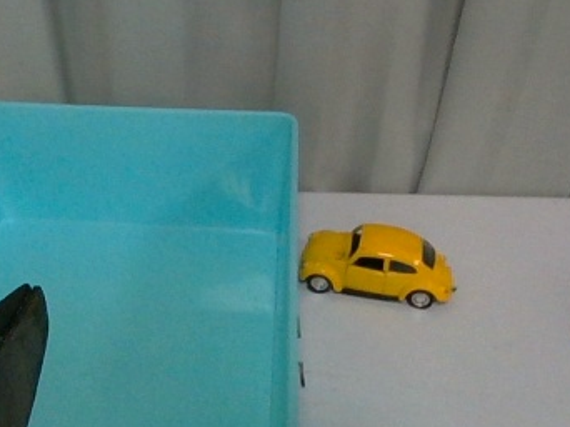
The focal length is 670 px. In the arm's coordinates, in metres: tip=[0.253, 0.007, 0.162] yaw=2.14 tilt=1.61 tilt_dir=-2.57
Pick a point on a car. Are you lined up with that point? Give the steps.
Car: pixel (380, 261)
Going straight down, the gripper lands: below the image
Offset right in the image: about 0.087 m
Offset up in the image: about 0.278 m
Image right, in the arm's axes = (cos(yaw), sin(yaw)) = (cos(2.14), sin(2.14)) = (-0.539, 0.842)
Image up, in the arm's axes = (-sin(yaw), cos(yaw)) = (-0.842, -0.539)
Move = offset right * image right + offset up * image up = 0.087 * (-0.539, 0.842) + 0.278 * (-0.842, -0.539) = (-0.281, -0.077) m
New position = tip + move = (0.253, 0.007) + (-0.281, -0.077) = (-0.028, -0.070) m
Distance to move = sqrt((-0.281)^2 + (-0.077)^2) = 0.291 m
Lined up (within 0.02 m)? 0.291 >= 0.02, so no
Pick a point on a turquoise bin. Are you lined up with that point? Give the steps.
Turquoise bin: pixel (150, 219)
Going straight down, the gripper lands: below the image
Offset right in the image: about -0.076 m
Offset up in the image: about 0.355 m
Image right, in the arm's axes = (cos(yaw), sin(yaw)) = (cos(2.14), sin(2.14)) = (-0.539, 0.842)
Image up, in the arm's axes = (-sin(yaw), cos(yaw)) = (-0.842, -0.539)
Move = offset right * image right + offset up * image up = -0.076 * (-0.539, 0.842) + 0.355 * (-0.842, -0.539) = (-0.258, -0.255) m
New position = tip + move = (0.253, 0.007) + (-0.258, -0.255) = (-0.005, -0.248) m
Distance to move = sqrt((-0.258)^2 + (-0.255)^2) = 0.363 m
Lined up (within 0.02 m)? 0.363 >= 0.02, so no
